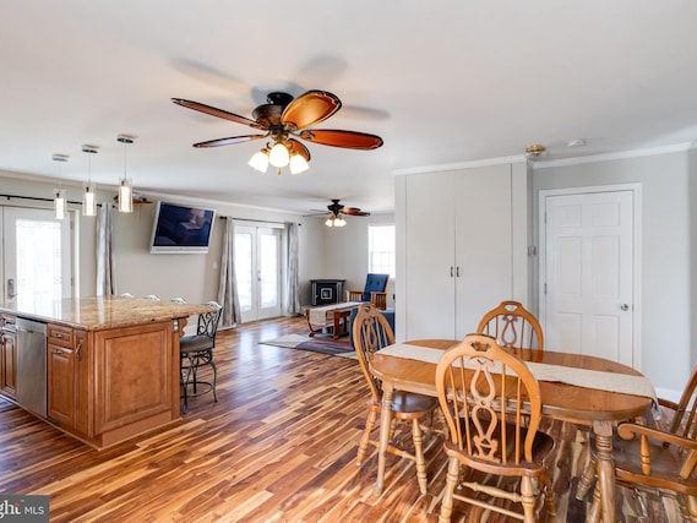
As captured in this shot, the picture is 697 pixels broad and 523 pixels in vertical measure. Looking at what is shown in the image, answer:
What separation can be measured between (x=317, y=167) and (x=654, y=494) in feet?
12.6

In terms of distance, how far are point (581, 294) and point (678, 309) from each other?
0.78 m

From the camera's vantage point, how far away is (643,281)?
3680mm

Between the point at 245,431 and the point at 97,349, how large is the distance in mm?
1227

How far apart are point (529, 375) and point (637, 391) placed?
72 cm

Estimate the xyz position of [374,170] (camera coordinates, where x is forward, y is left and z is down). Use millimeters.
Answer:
(4592, -301, -1056)

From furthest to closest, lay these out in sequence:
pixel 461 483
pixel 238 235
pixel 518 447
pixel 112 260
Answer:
pixel 238 235 > pixel 112 260 > pixel 461 483 > pixel 518 447

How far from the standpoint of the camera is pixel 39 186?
16.6 ft

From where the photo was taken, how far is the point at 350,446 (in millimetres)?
2856

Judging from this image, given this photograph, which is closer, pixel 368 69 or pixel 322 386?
pixel 368 69

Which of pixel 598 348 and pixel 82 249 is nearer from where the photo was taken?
pixel 598 348

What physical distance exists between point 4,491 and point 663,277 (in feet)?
17.1

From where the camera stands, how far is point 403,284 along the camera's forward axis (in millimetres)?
4613

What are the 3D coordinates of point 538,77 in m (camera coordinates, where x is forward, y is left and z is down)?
(2.19, -1.07, -1.03)

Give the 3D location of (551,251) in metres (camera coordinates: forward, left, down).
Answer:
(4.12, -2.14, -0.10)

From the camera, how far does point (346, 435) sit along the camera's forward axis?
3.04 meters

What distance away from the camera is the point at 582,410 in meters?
1.69

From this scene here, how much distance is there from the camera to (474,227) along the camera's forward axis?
418cm

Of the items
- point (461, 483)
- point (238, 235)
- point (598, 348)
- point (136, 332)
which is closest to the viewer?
point (461, 483)

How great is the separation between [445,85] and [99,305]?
346cm

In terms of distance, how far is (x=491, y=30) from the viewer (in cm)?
173

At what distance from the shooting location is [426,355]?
8.39 ft

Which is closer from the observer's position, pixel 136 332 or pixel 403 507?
pixel 403 507
